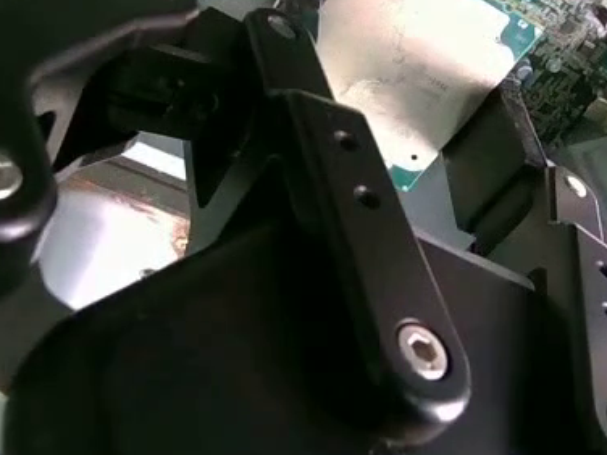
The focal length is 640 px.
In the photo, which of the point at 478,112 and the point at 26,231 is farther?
the point at 478,112

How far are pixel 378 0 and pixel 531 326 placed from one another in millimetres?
75

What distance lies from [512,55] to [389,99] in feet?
0.096

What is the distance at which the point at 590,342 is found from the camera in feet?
0.271

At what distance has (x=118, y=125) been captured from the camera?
0.105m

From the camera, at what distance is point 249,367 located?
6.8 cm

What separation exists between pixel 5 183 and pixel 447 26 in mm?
99

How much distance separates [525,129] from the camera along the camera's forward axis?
13.7cm

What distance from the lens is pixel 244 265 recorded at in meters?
0.078

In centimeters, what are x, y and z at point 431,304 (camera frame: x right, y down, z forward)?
(1.5, 0.9, 7.4)

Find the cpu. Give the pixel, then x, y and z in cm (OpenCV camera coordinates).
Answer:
(418, 62), at (2.6, -3.7, 13.9)

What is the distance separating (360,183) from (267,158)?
0.67 inches

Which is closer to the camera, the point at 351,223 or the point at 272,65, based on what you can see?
the point at 351,223

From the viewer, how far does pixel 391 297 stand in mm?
71

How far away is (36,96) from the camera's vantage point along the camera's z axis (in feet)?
0.262

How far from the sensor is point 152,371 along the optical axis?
0.063m

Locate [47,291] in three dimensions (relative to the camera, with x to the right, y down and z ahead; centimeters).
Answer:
(-2.7, 0.7, 7.2)

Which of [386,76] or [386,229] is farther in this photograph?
[386,76]
